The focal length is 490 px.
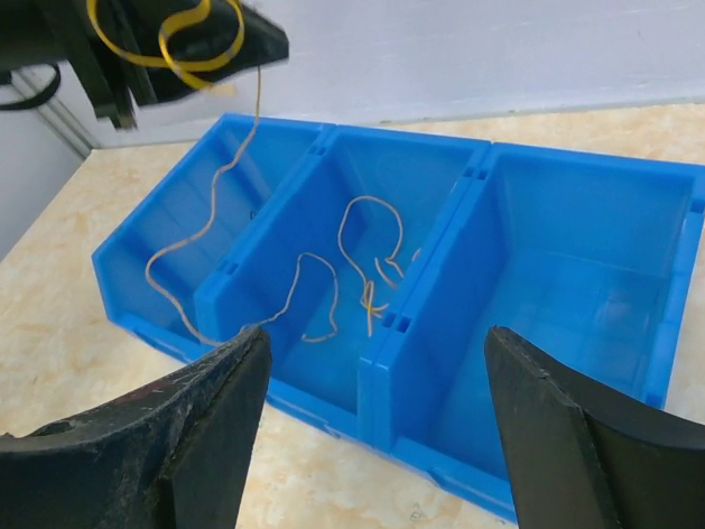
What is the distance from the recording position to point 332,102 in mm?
670

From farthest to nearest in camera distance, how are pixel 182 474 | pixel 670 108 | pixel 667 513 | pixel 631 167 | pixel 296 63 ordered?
pixel 296 63, pixel 670 108, pixel 631 167, pixel 182 474, pixel 667 513

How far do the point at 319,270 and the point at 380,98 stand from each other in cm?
29.5

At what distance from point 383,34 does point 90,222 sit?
47.5cm

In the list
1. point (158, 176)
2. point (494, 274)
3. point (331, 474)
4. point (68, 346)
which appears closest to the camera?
point (331, 474)

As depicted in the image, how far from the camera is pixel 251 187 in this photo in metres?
0.57

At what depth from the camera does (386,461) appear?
364 mm

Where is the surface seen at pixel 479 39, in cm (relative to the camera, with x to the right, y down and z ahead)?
(14.4, -25.4, 53.7)

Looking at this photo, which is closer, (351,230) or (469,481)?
(469,481)

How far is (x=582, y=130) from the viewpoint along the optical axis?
19.91 inches

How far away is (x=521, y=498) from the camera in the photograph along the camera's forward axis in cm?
11.0

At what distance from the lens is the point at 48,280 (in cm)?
65.2

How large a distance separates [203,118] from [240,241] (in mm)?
445

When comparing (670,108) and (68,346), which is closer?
(670,108)

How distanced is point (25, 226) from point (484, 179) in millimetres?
750

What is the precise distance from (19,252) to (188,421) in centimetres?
76.2

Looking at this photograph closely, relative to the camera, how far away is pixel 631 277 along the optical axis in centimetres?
38.1

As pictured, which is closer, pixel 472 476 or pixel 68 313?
pixel 472 476

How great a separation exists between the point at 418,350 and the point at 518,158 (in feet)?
0.54

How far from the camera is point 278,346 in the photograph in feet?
1.44

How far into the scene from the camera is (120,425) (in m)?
0.08

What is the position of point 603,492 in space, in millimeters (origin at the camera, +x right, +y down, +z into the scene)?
(37, 34, 69)

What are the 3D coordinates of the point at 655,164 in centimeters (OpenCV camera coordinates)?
(20.4, -6.8, 30.9)
